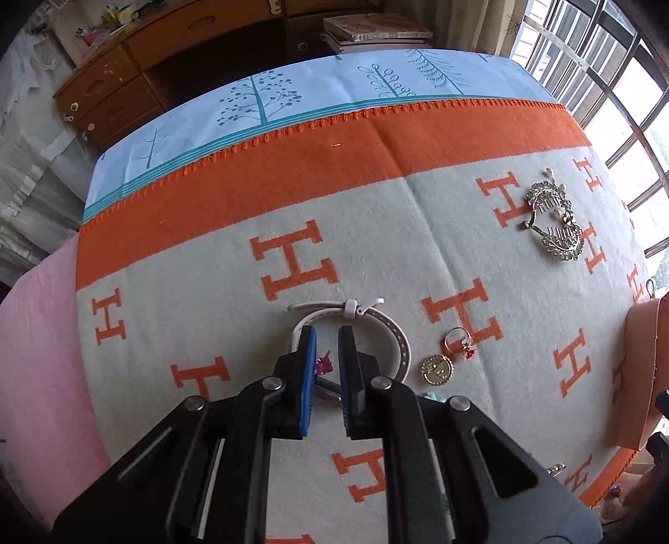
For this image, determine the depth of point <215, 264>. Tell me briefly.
The camera is 6.5 inches from point <215, 264>.
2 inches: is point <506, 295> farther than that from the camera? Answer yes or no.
Yes.
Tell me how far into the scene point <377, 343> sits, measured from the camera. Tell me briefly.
Around 5.7 inches.
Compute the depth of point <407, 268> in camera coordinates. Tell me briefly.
The depth is 6.2 inches.
